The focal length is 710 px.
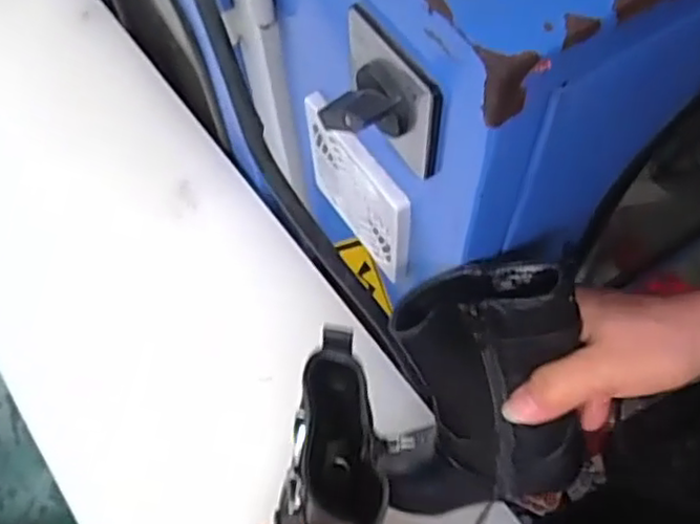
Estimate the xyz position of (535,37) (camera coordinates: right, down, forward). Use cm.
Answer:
(11.2, -13.6, 43.1)

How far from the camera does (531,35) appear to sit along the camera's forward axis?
43.0cm

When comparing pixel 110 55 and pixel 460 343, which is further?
pixel 110 55

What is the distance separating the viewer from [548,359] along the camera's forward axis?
14.91 inches

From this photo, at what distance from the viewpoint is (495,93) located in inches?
10.01

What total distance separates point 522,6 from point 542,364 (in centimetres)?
20.6

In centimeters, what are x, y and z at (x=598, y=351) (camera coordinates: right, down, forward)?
(12.8, 4.6, 36.8)

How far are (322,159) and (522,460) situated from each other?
21.8cm

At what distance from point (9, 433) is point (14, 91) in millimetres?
332

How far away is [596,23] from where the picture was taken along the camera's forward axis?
0.252 metres

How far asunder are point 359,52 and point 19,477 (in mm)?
440

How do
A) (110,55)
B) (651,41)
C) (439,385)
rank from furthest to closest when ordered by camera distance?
(110,55) → (439,385) → (651,41)

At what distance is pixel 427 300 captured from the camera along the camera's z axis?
0.372 m

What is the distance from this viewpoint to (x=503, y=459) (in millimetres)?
411

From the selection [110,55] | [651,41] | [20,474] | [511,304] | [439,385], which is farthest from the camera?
[110,55]

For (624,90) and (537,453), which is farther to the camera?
(537,453)

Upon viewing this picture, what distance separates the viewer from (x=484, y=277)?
37.0 centimetres

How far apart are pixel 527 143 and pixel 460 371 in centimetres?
13.7

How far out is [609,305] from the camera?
37.9 cm

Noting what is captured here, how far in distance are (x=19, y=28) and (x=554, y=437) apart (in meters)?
0.652

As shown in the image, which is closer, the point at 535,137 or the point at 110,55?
the point at 535,137

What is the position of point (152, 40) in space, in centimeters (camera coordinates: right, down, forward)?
(-18.9, -21.3, 68.4)

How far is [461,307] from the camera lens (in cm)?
36.0
